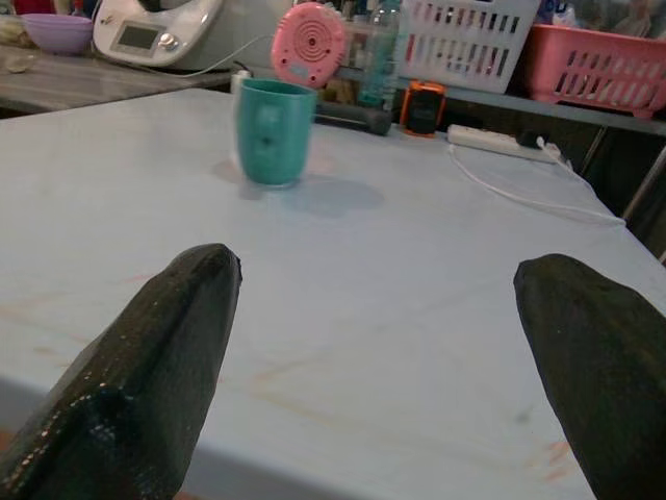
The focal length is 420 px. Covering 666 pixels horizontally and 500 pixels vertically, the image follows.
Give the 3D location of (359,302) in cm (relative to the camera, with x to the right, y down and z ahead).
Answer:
(1.7, 3.8, 27.4)

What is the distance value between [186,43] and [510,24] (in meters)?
0.656

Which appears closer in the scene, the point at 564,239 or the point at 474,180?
the point at 564,239

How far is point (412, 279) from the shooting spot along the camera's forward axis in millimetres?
309

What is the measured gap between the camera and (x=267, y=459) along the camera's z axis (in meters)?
0.170

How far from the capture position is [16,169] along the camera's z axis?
379mm

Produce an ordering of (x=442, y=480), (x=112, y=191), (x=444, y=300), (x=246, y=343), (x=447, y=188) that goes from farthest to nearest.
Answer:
(x=447, y=188) > (x=112, y=191) > (x=444, y=300) > (x=246, y=343) > (x=442, y=480)

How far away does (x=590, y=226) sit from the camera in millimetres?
465

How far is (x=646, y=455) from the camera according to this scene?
6.1cm

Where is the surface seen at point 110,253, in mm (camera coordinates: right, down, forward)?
(-149, 7, 281)

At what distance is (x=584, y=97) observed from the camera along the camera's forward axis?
2.422 feet

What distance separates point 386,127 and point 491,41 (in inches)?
9.66

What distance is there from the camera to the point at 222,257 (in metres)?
0.091

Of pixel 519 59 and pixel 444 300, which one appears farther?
pixel 519 59

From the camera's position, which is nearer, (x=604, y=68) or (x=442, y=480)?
(x=442, y=480)

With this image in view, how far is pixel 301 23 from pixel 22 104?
1.484 feet

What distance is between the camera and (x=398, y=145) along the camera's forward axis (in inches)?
26.23

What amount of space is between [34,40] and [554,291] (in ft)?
4.095

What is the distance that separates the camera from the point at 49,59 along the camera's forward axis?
93.0 cm

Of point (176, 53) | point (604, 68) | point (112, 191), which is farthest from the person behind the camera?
point (176, 53)

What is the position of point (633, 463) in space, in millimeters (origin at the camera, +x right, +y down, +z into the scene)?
(44, 33, 63)

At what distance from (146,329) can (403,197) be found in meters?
0.411

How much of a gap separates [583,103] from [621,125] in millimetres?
74
